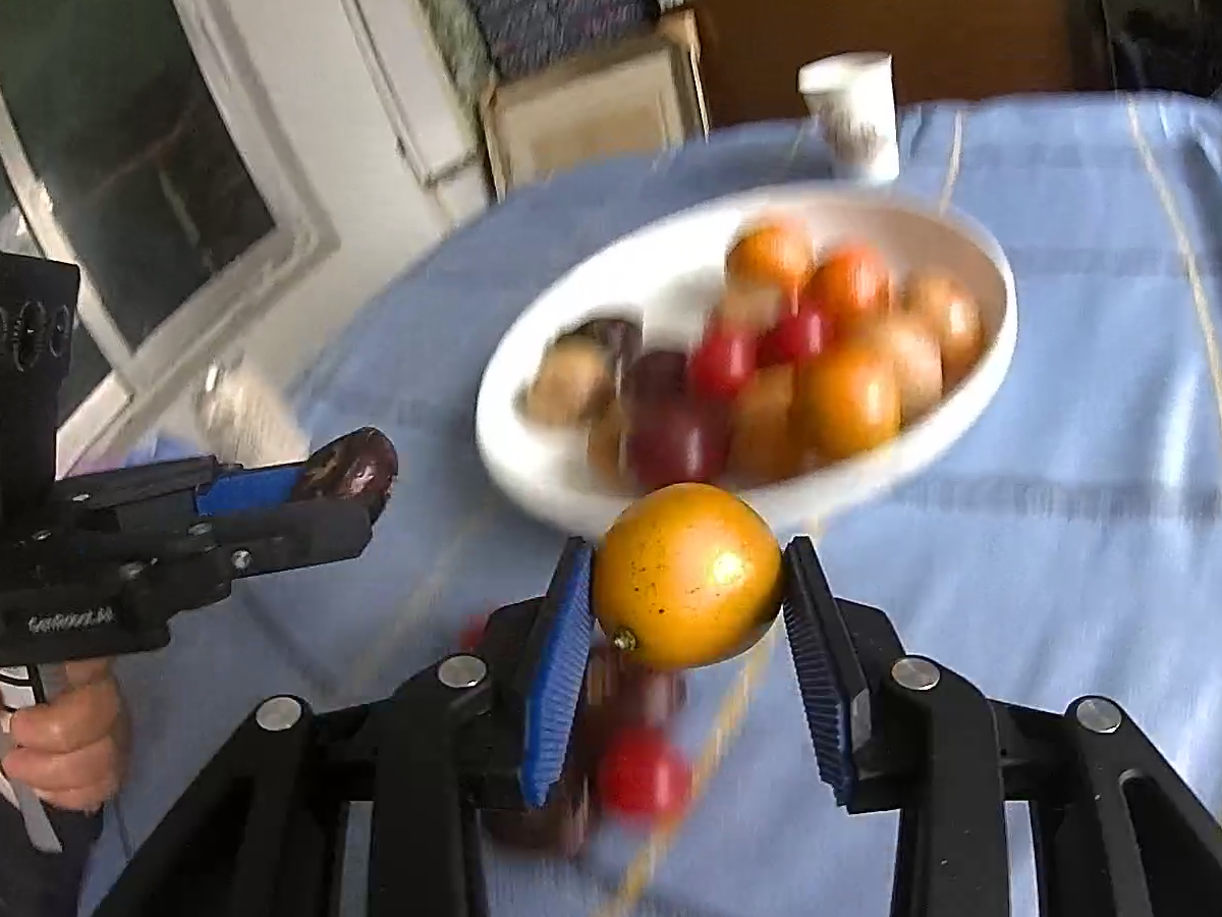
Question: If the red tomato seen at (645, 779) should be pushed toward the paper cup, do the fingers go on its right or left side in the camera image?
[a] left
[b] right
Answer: a

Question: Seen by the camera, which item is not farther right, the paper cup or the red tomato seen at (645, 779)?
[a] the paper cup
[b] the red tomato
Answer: b

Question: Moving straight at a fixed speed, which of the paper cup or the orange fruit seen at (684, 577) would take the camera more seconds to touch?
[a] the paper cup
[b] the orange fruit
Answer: a

